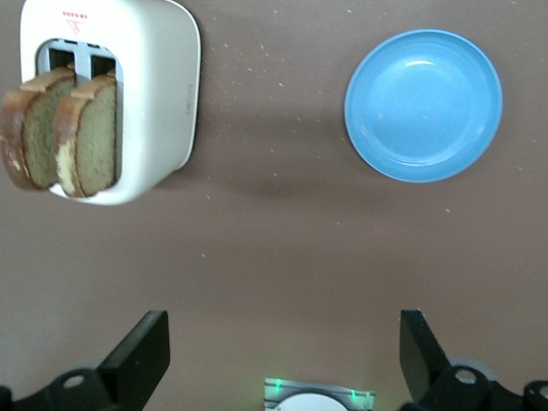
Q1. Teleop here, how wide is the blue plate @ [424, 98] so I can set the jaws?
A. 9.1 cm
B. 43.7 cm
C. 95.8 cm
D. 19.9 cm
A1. D

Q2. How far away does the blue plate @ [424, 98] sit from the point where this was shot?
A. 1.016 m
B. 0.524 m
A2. B

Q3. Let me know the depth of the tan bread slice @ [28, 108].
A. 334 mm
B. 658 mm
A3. A

